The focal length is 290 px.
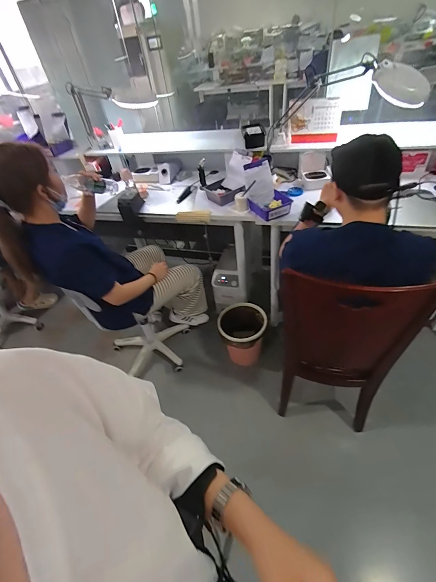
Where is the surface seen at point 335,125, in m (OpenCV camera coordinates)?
(0.597, -0.839, 1.466)

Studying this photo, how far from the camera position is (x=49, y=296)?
2.133m

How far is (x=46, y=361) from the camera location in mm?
270

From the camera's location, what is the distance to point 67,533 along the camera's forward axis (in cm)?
19.9

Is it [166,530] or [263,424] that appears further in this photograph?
[263,424]

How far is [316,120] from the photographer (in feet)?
4.738

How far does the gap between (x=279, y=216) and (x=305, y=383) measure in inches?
33.62

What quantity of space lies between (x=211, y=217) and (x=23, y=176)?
790 millimetres

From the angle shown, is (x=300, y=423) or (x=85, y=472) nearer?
(x=85, y=472)

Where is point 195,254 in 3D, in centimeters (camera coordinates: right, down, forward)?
(-19.3, -30.5, 243.7)

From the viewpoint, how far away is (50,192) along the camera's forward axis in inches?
38.09

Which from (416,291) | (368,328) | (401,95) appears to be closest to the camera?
(416,291)

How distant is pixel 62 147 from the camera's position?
1.792 metres

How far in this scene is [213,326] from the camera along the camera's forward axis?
1.860 m

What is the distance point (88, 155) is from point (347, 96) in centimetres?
148.5

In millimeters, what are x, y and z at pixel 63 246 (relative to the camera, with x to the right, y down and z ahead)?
(-590, -170, 1104)

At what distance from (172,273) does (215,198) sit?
1.443ft

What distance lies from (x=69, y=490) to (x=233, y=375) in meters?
1.497

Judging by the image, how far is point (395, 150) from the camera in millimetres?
761

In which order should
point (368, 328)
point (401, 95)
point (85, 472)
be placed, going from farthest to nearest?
point (401, 95) → point (368, 328) → point (85, 472)

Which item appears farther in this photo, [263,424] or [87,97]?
[87,97]

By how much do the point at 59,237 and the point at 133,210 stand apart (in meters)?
0.503

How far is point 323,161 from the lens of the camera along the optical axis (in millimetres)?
1491
